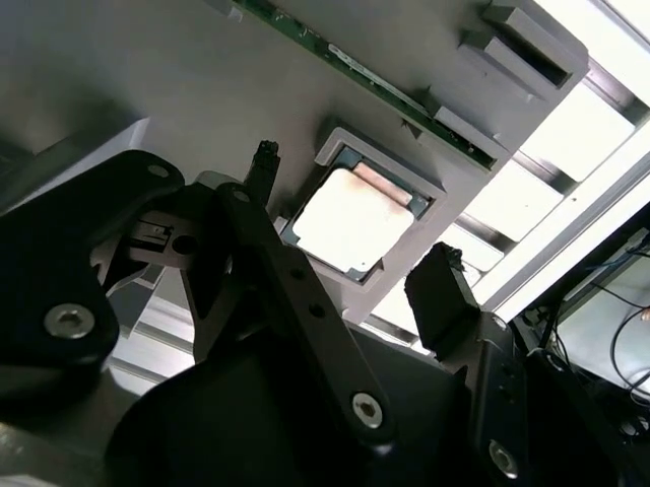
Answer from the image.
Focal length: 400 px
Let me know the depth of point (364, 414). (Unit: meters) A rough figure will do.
Looks like 0.06 m.

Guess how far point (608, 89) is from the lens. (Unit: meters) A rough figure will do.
It's roughly 0.17 m from the lens.

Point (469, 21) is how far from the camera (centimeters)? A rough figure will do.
Maybe 15 cm.

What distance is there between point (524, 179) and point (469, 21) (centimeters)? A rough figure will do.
The distance is about 8 cm.

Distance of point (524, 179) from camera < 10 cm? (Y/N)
N.

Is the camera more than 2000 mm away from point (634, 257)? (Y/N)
N.

